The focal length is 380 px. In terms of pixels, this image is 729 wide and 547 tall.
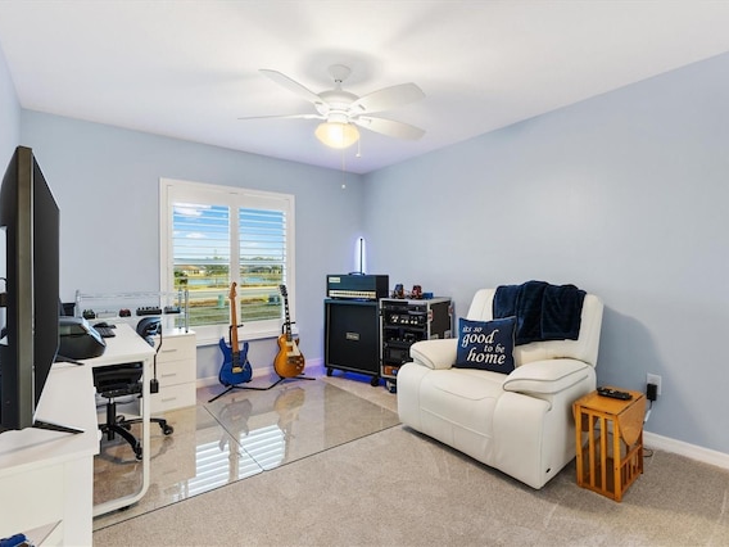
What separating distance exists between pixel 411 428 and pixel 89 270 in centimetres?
292

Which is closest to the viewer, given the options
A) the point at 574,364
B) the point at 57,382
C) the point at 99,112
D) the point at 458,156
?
the point at 57,382

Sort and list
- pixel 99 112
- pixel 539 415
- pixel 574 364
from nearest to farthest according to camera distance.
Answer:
pixel 539 415, pixel 574 364, pixel 99 112

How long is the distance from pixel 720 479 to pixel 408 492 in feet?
5.64

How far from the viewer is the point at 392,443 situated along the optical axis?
253 cm

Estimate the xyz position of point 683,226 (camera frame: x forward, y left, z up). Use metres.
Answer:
(2.25, -1.97, 0.29)

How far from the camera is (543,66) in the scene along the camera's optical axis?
7.37ft

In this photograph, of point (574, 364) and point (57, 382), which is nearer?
point (57, 382)

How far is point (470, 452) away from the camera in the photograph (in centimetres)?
220

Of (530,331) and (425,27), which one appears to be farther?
(530,331)

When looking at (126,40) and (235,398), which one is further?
(235,398)

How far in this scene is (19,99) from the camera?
2.82 m

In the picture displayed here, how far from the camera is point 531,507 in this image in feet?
6.00

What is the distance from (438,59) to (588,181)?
1424mm

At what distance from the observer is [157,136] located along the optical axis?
11.6 ft

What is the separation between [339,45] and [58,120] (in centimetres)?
251

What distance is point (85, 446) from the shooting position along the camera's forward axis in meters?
0.94

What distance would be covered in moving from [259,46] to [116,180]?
205 cm

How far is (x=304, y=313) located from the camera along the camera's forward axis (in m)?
4.45

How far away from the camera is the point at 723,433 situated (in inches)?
83.1

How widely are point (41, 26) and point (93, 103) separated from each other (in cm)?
95

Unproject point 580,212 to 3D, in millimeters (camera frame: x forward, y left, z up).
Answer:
(2743, -1609, 452)

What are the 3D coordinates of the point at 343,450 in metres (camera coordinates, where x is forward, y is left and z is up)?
(2.46, 0.13, -1.14)
